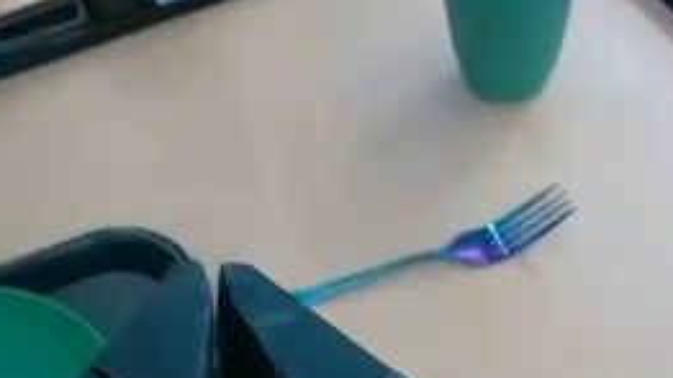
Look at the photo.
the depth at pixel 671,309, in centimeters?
The camera is 47.7 cm from pixel 671,309.
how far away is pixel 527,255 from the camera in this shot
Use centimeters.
50.8 cm or so.
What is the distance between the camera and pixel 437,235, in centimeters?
52.4 cm.
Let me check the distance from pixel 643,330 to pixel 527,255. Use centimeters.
They're about 6.9 cm apart.
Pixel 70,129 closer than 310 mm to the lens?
No
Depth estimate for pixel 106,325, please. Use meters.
It's 0.506 m away.
